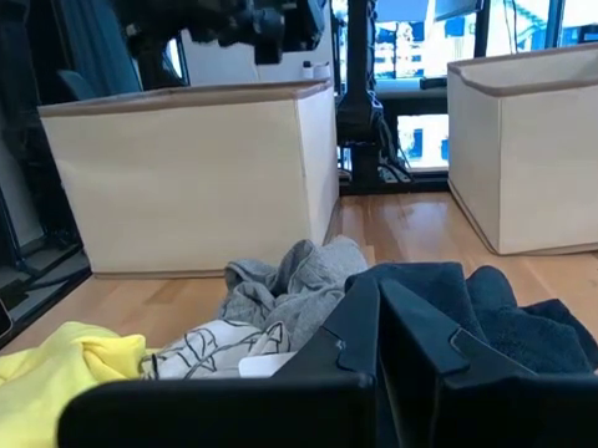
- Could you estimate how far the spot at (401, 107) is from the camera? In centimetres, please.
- 118 centimetres.
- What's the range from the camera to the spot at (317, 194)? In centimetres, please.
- 50 centimetres.
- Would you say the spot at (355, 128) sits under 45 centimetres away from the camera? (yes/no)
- No.
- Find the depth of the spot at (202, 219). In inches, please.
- 19 inches.
